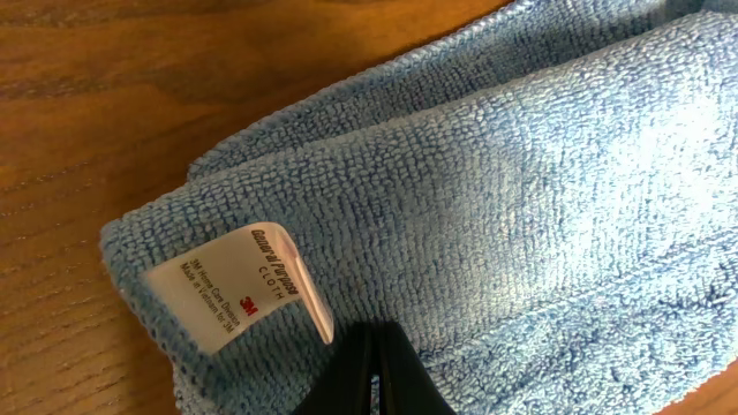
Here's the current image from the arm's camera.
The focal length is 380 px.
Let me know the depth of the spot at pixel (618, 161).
That's 9.4 centimeters.
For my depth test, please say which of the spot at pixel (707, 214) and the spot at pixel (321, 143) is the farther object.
That's the spot at pixel (707, 214).
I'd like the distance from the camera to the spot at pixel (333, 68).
The camera is 9.6 centimeters from the spot at pixel (333, 68).
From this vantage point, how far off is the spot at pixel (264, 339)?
Roughly 8.5 centimeters.
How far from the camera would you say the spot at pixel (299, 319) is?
Its depth is about 8.5 centimeters.
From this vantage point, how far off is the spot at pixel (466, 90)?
Maybe 9.7 centimeters.
